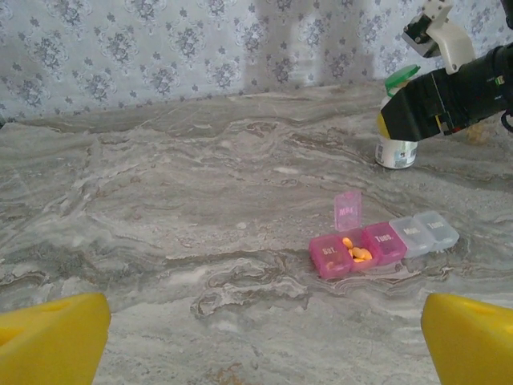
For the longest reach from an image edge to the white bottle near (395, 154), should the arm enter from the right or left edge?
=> left
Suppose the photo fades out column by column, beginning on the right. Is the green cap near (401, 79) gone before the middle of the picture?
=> yes
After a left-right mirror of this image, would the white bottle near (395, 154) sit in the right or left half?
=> left
